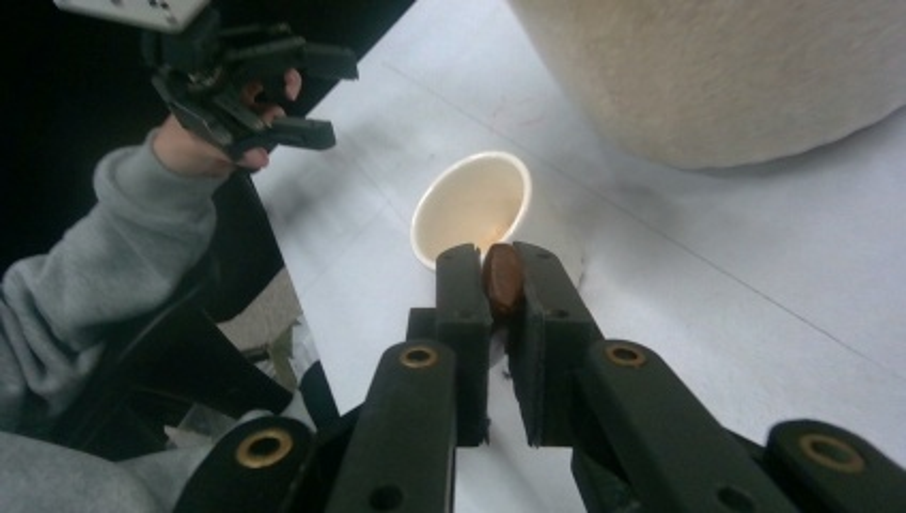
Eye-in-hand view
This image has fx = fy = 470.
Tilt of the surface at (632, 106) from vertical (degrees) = 2
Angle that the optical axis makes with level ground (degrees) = 43
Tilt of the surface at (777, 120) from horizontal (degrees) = 85
